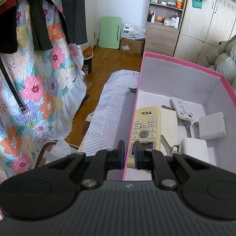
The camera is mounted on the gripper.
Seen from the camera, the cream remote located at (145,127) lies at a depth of 9.4 in.
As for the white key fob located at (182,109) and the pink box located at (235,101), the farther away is the white key fob.
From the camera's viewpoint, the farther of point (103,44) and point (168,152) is point (103,44).
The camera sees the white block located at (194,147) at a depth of 8.3 in.
